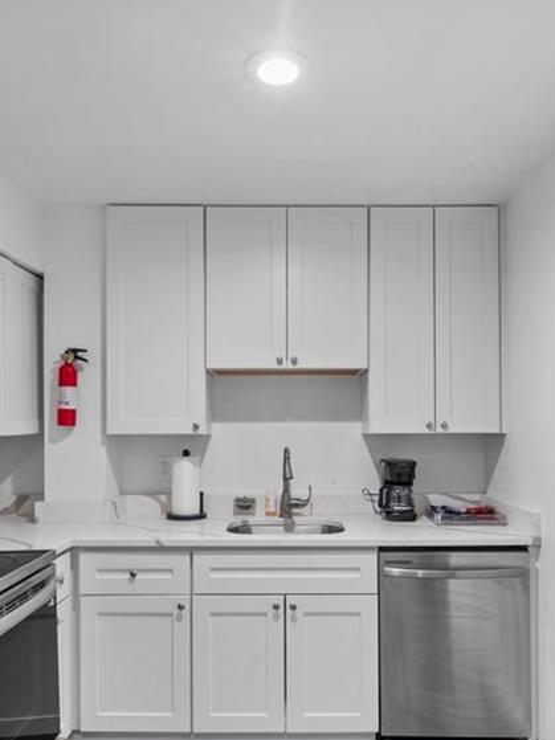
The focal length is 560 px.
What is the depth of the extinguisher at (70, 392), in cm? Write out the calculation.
Opposite edges: (75, 347), (61, 427)
True size ≈ 37.0 cm
Apparent size = √((75 − 61)² + (427 − 347)²) = 81 px
Depth = focal length × true size ÷ apparent size = 560 × 37.0 ÷ 81 = 255.8 cm
